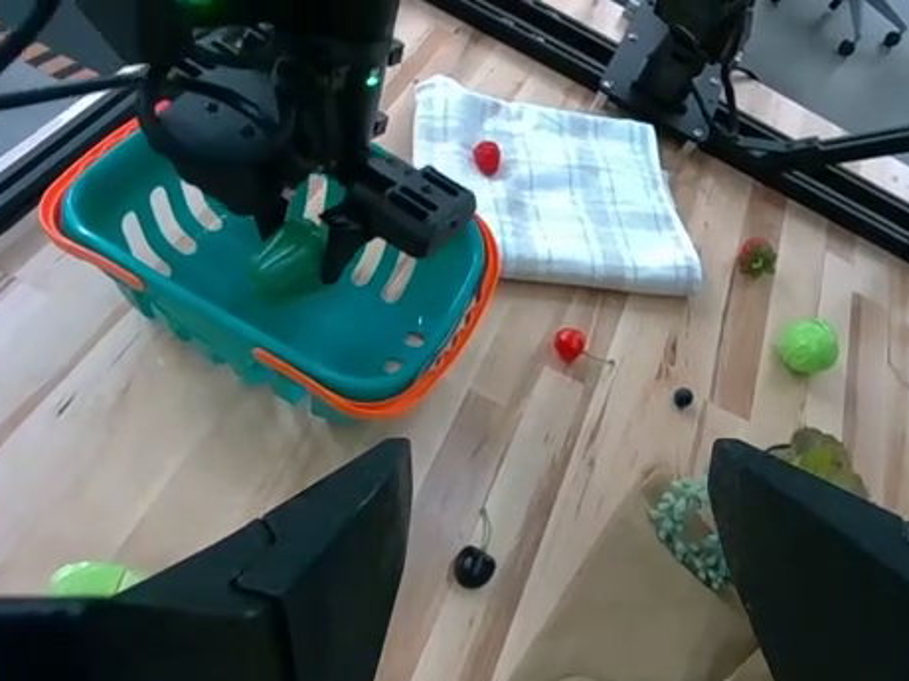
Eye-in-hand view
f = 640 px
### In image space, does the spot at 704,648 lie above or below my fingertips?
Below

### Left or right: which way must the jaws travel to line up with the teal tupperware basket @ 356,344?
Left

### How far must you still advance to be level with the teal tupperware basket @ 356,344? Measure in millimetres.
334 millimetres

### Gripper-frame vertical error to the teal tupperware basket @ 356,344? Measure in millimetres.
88 millimetres down

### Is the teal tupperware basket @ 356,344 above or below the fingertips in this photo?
Above

